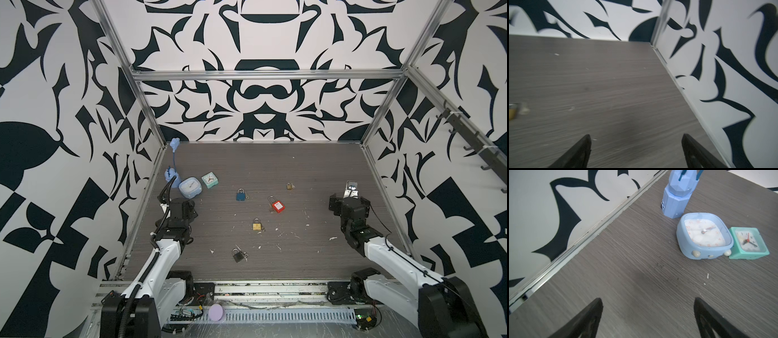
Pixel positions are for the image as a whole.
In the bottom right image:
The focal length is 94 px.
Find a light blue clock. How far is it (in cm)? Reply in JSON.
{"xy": [704, 235], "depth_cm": 17.8}
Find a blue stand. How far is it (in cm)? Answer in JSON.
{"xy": [676, 199], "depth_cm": 19.5}
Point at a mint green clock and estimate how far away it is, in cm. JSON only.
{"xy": [747, 243], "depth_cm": 19.2}
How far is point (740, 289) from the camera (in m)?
0.183
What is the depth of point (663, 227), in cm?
23.2
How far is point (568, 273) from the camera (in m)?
0.184
